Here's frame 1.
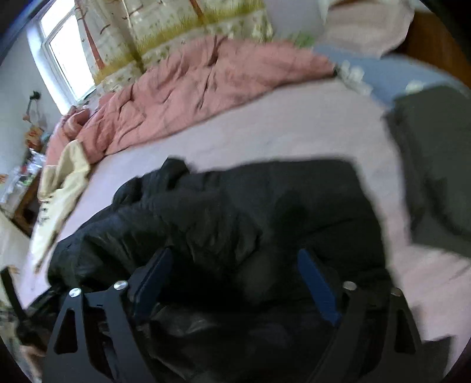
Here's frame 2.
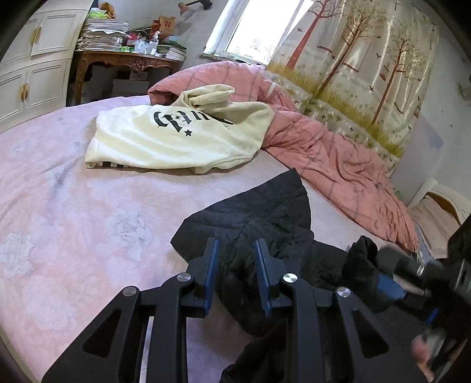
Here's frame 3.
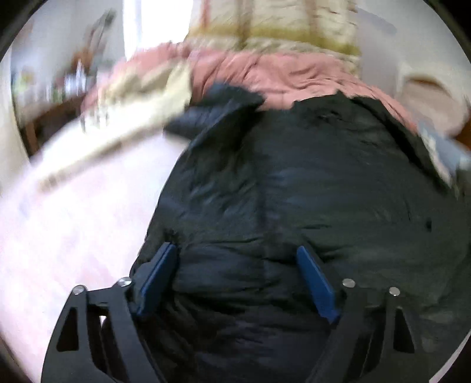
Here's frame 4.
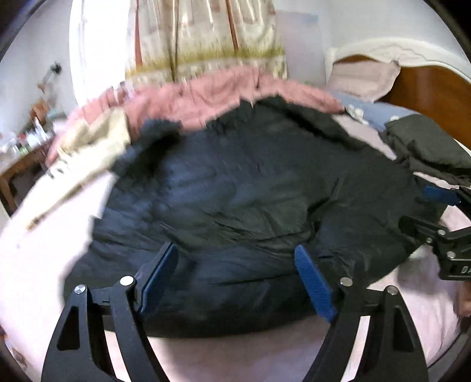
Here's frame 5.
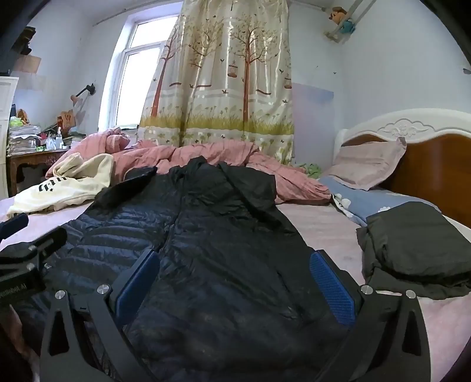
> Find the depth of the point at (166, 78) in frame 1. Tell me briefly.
It's 50 cm away.
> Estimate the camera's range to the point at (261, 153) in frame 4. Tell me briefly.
Its depth is about 33 cm.
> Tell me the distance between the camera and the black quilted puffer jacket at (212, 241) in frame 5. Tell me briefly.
Around 31 cm.
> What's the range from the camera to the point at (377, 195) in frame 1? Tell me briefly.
Estimated at 17 cm.
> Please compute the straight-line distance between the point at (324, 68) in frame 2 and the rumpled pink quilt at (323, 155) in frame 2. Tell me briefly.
73 cm or so.
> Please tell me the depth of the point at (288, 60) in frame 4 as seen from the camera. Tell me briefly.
Estimated at 107 cm.
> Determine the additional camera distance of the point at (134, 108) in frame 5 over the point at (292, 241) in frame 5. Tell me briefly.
108 cm more distance.
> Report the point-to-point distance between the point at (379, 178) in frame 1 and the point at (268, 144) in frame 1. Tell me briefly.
It's about 18 cm.
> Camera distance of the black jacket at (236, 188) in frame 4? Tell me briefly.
I'd estimate 23 cm.
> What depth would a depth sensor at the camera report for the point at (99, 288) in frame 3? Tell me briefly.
Its depth is about 11 cm.
